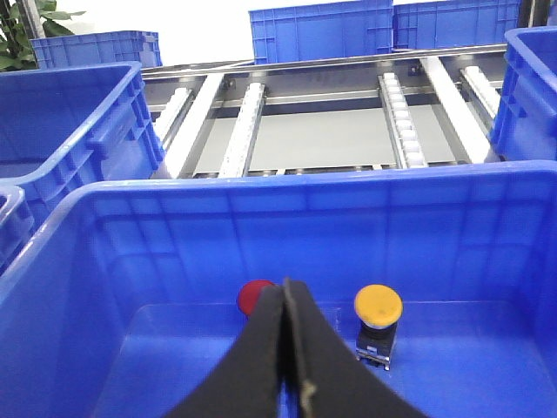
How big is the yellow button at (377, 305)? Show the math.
Actual span ~ 3.9 cm
Endpoints: (354, 305), (402, 305)
Span in pixels = 402 - 354 = 48 px
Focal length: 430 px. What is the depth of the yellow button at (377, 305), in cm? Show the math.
Distance from the camera = focal length * actual span / span in pixels = 430 * 3.9 / 48 = 34.9 cm
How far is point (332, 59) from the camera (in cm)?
102.2
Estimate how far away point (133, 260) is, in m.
0.441
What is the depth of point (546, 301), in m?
0.375
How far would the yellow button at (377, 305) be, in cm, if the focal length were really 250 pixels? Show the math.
Distance from the camera = focal length * actual span / span in pixels = 250 * 3.9 / 48 = 20.3 cm
